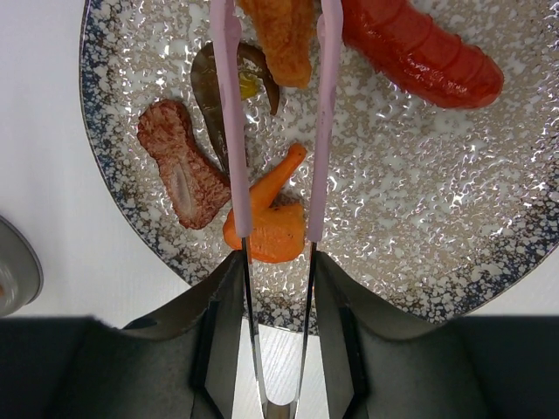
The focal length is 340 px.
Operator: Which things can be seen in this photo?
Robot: There is a speckled round surface holding a red sausage, orange pieces, a brown-red chunk and a dark green curved piece, with pink-tipped tongs, dark gripper parts and part of a metallic round object at the left edge.
Operator: Figure out whether the ribbed brown-red chunk located at [183, 174] or the red sausage located at [419, 52] is nearer the camera. Answer in a sentence.
Robot: Out of the red sausage located at [419, 52] and the ribbed brown-red chunk located at [183, 174], closest to the camera is the red sausage.
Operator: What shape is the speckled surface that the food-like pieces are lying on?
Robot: Round, like a circle
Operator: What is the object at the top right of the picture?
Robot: It is a shiny red sausage with ridges along its side.
Operator: I'd like the distance from the camera to the surface at [214, 159]. Give it in cm. No need to be exact. Answer in a sentence.
Robot: From where the picture was taken, the surface at [214, 159] is about 21 cm away.
